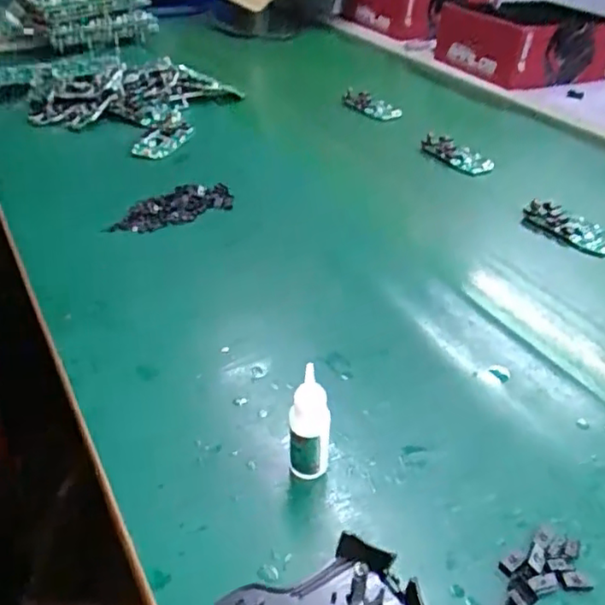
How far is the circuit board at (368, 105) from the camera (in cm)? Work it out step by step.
Edge pixels: (344, 92), (398, 119)
Actual span ≈ 8.2 cm
Span in pixels = √((398 - 344)² + (119 - 92)²) = 60 px
Focal length ≈ 630 px
Distance from the camera = focal length × actual span / span in pixels = 630 × 8.2 / 60 = 86.1 cm
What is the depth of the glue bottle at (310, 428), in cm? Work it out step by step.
Edge pixels: (309, 362), (309, 480)
Actual span ≈ 6.3 cm
Span in pixels = 480 - 362 = 118 px
Distance from the camera = focal length × actual span / span in pixels = 630 × 6.3 / 118 = 33.6 cm
